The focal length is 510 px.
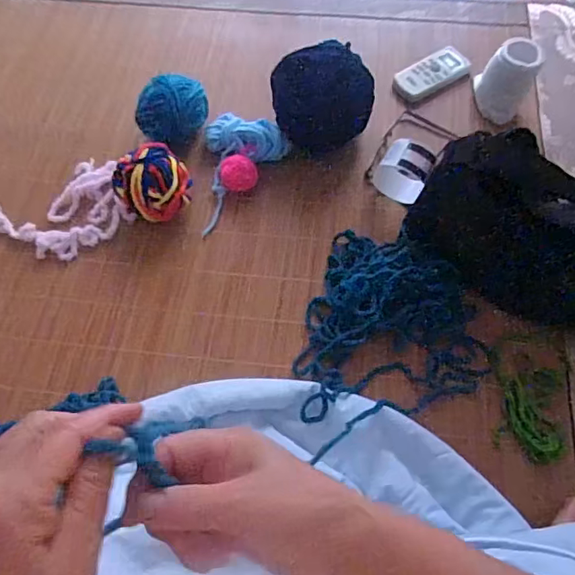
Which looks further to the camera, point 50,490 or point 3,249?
point 3,249

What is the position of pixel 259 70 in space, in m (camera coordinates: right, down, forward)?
(-0.044, -0.344, 0.807)

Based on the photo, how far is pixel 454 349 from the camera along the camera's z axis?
601mm

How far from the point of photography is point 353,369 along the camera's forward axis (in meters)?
0.593

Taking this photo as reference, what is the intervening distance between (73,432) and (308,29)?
0.797 m

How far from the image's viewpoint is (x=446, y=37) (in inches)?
32.94

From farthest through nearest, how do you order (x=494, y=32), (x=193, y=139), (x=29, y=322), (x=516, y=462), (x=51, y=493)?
(x=494, y=32), (x=193, y=139), (x=29, y=322), (x=516, y=462), (x=51, y=493)

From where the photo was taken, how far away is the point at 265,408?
55.1 cm

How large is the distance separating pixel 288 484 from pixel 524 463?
0.386 metres

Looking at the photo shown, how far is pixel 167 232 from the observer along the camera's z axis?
694 mm

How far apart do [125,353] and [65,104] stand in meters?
0.431

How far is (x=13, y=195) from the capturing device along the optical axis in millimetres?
718

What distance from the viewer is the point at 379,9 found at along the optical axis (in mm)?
883

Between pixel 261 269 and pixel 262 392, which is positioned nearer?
pixel 262 392

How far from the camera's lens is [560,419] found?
568 millimetres

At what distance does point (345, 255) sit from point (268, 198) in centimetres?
14.0

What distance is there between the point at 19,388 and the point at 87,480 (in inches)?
16.30

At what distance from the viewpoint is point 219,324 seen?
2.072 ft

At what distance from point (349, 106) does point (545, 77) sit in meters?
0.339

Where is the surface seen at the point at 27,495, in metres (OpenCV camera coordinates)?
(-0.113, 0.091, 0.222)

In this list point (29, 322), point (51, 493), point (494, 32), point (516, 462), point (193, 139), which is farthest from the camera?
point (494, 32)

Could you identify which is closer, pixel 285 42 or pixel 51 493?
pixel 51 493

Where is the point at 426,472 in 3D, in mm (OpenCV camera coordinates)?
(142, 190, 521)
